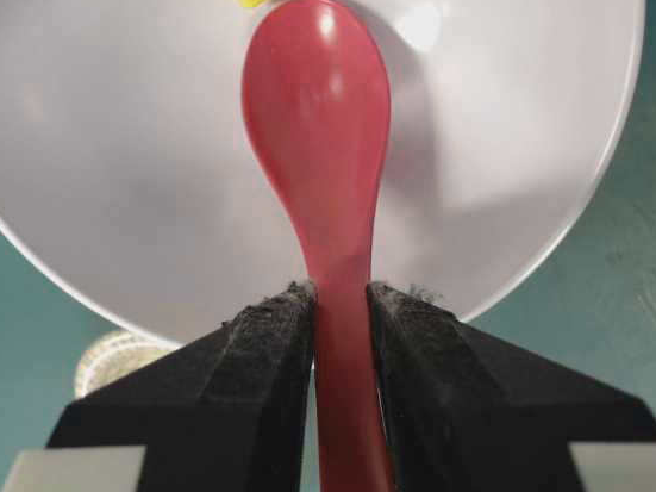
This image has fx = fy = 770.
- Point 581,291 — depth? I need it in millimetres. Answer in a sentence.
- In camera coordinates, point 581,291 has a depth of 239 mm.
- Could you estimate how far point 478,368 is from the camera? I need it in millimetres. Answer in a sentence.
- Looking through the camera, point 478,368 is about 98 mm away.
- Would you say point 526,60 is behind point 644,265, depth-wise, from the camera's view? Answer yes or no.
- no
- Not the pixel distance, the real one: how far is point 644,265 from point 581,291? I need it in millimetres. Tell me briefly.
- Straight-line distance, point 644,265 to point 581,291: 20 mm.
- Need depth of point 391,257 from the camera. I need it in millimetres. Answer in a sentence.
- The distance from the camera to point 391,257 is 192 mm.
